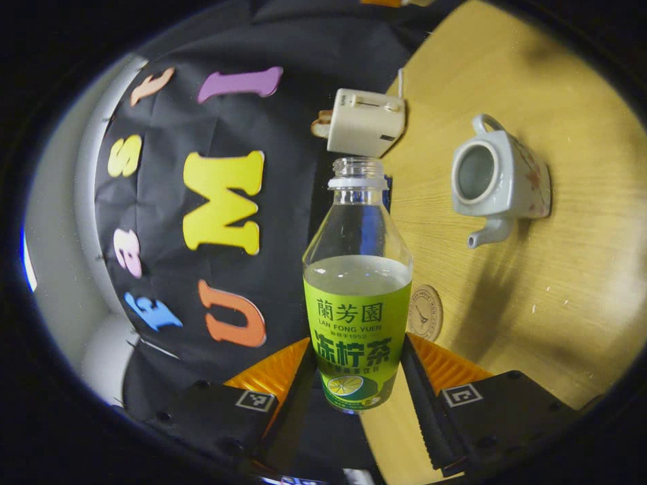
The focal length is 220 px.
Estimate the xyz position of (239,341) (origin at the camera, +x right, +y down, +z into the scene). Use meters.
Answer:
(-0.341, 0.426, 0.727)

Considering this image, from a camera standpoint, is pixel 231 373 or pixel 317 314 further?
pixel 231 373

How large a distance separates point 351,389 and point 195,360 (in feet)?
3.461

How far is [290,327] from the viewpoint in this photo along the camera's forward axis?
27.35 inches

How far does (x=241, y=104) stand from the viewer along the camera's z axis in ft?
1.735

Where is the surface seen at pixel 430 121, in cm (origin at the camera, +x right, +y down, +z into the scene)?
(16.3, -22.6, 27.2)

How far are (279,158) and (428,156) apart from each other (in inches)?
16.38

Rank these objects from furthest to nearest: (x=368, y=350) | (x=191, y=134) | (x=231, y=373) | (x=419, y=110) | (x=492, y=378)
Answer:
(x=231, y=373) → (x=191, y=134) → (x=419, y=110) → (x=368, y=350) → (x=492, y=378)

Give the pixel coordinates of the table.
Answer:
(572, 284)

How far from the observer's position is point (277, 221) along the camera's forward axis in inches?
23.91

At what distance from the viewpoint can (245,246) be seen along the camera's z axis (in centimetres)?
62.8

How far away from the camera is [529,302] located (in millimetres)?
102

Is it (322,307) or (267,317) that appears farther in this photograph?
(267,317)

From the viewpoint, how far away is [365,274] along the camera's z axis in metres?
0.094

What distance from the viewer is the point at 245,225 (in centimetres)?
61.3

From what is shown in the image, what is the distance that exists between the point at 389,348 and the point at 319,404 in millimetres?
872

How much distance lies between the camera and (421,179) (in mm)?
311

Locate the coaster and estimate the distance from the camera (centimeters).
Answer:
(425,311), 25.6 centimeters

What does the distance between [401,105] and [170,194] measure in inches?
29.06

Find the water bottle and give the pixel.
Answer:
[357, 298]

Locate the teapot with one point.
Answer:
(497, 177)
